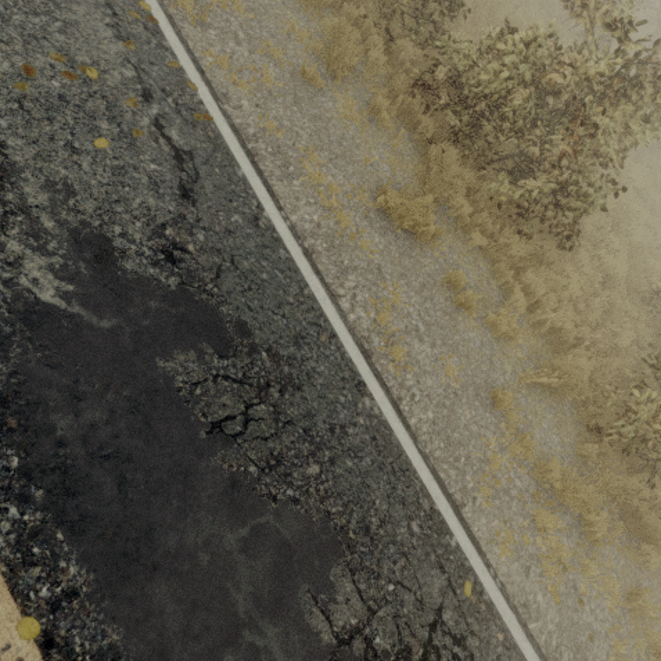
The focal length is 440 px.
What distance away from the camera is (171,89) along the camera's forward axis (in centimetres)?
519

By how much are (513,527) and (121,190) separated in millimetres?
6132

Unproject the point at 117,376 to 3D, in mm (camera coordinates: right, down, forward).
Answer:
(-1813, 375, 3905)

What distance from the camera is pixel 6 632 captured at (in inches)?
123

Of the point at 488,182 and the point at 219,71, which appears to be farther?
the point at 488,182

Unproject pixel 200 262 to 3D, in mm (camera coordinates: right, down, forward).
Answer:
(-1345, -722, 4641)

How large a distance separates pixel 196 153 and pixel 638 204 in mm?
10773

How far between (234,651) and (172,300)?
3011 mm

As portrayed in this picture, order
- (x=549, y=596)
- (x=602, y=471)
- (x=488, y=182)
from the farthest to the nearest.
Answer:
(x=488, y=182) → (x=602, y=471) → (x=549, y=596)

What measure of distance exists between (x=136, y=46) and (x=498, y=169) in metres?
6.25

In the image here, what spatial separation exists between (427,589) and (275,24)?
8.00 meters

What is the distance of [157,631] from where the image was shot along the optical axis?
11.5ft

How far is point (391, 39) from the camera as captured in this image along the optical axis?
8160mm

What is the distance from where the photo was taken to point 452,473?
221 inches

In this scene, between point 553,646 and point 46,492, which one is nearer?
point 46,492

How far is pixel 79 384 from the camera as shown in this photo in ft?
12.3

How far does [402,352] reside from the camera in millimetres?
5665

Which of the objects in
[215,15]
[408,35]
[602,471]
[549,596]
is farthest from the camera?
[408,35]

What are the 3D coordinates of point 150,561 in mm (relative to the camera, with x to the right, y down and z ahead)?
(-1385, 1776, 3621)

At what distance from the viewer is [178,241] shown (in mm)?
4590

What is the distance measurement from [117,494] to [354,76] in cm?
700

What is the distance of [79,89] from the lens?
458 cm
